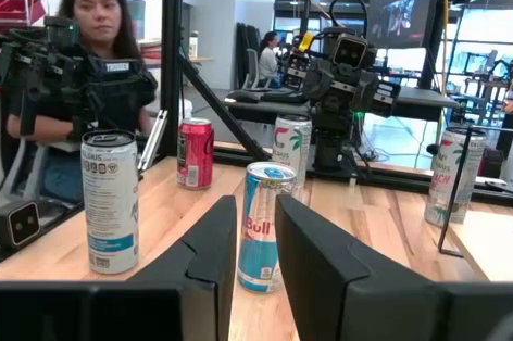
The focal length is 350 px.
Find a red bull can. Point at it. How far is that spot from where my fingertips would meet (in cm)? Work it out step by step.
Where the fingertips would meet: pixel (259, 208), depth ≈ 10.9 cm
Red bull can: pixel (255, 202), depth ≈ 34.9 cm
Forward = object depth - fingertip depth = 34.9 - 10.9 = 24.0 cm
Right of the fingertips ≈ 2.0 cm
Down from the fingertips ≈ 3.5 cm
Straight-line distance = √(forward² + right² + down²) = √(24.0² + 2.0² + 3.5²) = 24.3 cm
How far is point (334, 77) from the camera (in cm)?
57.0
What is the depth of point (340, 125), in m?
0.708
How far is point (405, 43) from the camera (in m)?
1.025
